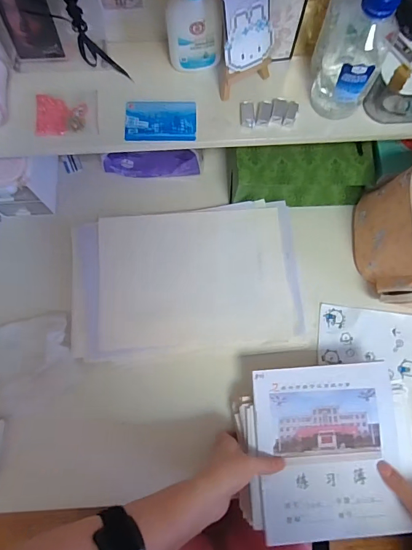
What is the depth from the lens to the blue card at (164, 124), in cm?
46.8
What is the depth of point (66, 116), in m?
0.463
